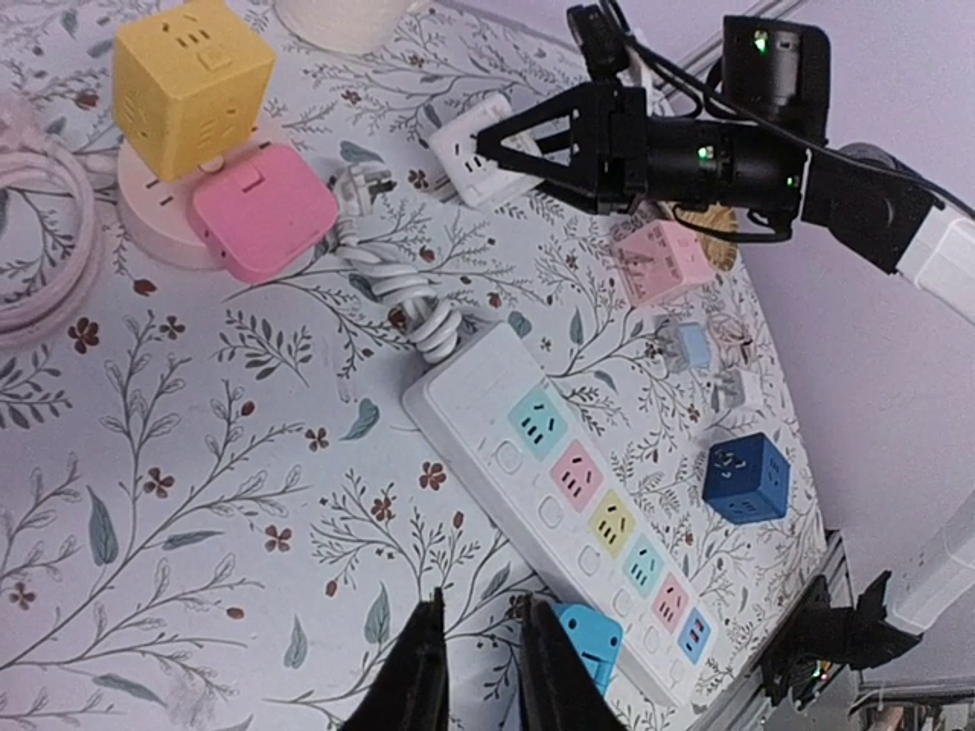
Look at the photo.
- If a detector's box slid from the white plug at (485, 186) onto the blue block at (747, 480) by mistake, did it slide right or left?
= right
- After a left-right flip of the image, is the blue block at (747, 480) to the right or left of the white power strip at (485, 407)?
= left
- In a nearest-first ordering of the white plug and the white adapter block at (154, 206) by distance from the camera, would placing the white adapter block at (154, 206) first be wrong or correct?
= correct
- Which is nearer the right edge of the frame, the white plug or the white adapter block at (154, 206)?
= the white plug
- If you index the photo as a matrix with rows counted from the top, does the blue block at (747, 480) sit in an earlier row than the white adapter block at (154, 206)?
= no
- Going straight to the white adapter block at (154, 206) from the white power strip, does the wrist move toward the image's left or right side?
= left
